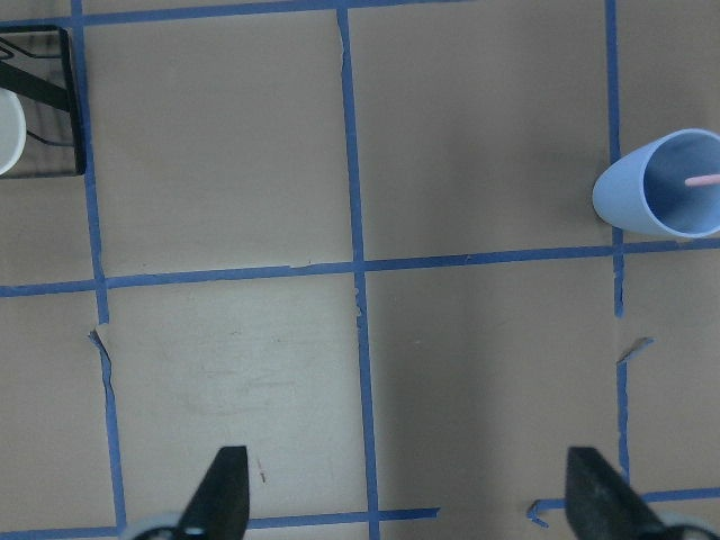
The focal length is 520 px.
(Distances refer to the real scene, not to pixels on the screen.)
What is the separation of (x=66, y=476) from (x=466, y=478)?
14.92 inches

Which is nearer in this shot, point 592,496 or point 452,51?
point 592,496

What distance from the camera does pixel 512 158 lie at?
1.572ft

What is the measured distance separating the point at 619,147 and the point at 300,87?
297mm

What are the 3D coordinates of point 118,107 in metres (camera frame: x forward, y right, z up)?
(0.475, -0.222, 0.150)

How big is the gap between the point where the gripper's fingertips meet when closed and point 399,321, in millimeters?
328

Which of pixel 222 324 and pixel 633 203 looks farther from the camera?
pixel 222 324

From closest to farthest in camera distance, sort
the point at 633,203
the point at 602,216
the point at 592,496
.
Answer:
the point at 592,496 → the point at 633,203 → the point at 602,216

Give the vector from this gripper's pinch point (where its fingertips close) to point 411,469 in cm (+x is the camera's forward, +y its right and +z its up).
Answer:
(33.4, 3.3, -13.0)

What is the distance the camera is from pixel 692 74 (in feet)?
1.560

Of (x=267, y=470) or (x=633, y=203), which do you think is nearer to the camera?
(x=633, y=203)

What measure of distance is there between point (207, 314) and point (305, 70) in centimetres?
24.1

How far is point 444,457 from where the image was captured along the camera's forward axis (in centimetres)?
49.4

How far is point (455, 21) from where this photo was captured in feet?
1.548

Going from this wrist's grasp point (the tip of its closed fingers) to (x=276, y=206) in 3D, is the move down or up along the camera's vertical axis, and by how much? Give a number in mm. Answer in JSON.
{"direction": "up", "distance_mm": 118}

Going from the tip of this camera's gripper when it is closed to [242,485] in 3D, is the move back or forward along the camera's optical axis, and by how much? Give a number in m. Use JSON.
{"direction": "back", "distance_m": 0.021}

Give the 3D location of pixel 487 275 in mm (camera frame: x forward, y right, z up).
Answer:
(485, 116, -3)

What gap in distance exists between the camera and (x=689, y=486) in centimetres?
49.6

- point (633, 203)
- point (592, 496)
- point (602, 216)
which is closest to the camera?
point (592, 496)

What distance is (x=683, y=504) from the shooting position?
49.8 centimetres

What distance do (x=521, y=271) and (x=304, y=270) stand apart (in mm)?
202

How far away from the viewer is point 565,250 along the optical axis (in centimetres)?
48.4

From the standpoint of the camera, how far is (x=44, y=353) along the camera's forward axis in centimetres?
48.7

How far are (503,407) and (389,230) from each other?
199mm

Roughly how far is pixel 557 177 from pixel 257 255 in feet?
0.939

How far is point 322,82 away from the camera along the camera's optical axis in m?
0.474

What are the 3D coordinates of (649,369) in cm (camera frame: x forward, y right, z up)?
(49.0, 27.0, -9.2)
